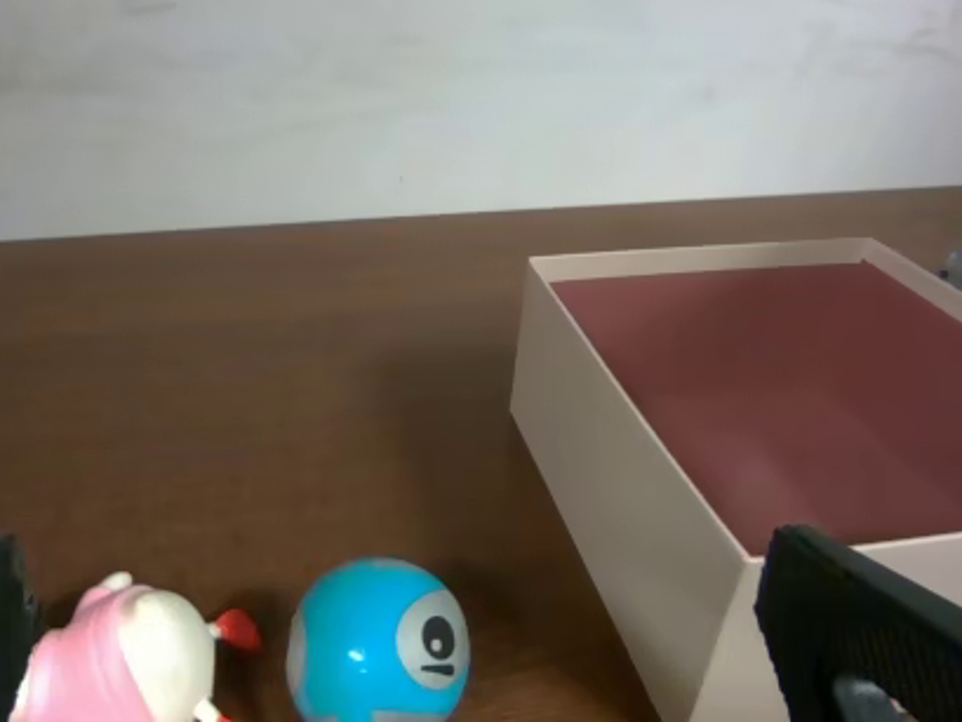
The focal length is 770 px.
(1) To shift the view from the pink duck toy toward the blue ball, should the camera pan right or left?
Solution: right
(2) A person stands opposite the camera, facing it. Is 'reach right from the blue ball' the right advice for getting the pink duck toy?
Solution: yes
